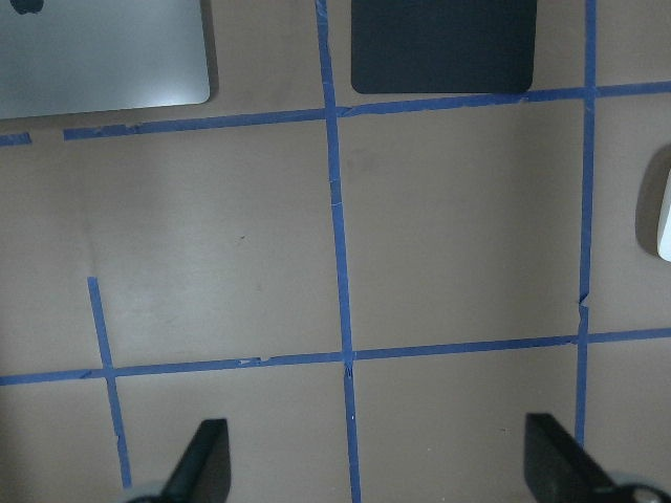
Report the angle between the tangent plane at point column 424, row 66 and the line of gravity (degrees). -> 90
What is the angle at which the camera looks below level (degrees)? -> 78
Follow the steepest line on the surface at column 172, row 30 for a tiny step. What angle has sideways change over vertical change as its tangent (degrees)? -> 89
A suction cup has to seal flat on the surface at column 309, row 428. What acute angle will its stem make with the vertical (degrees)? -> 0
